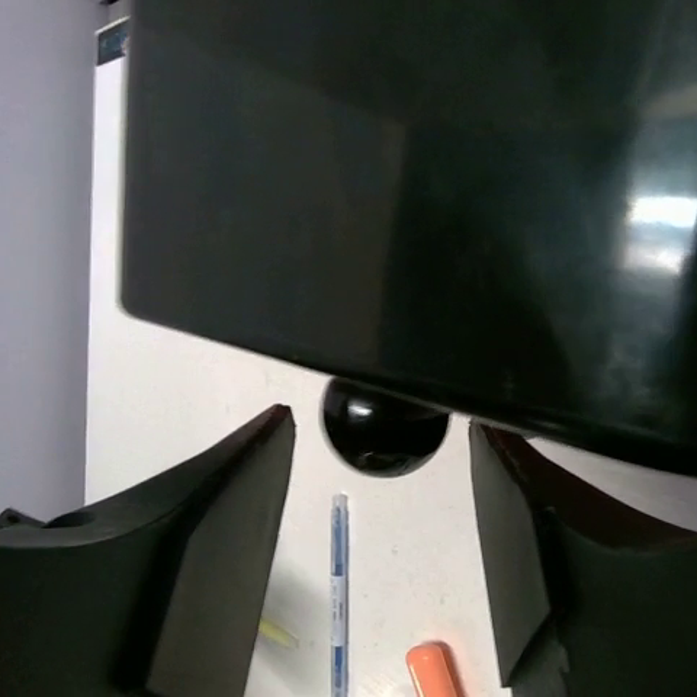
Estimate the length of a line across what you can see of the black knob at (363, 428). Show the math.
Actual size ≈ 2.6 cm
Edges: (322, 415), (433, 452)
Size in the image = √((433 − 322)² + (452 − 415)²) = 117 px
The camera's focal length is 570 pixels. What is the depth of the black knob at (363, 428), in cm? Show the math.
Depth = focal length × actual size ÷ size in the image = 570 × 2.6 ÷ 117 = 12.7 cm
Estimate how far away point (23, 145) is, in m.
0.639
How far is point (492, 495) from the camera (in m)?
0.107
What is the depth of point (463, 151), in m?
0.079
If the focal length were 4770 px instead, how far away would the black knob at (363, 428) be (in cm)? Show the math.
Depth = focal length × actual size ÷ size in the image = 4770 × 2.6 ÷ 117 = 106.0 cm
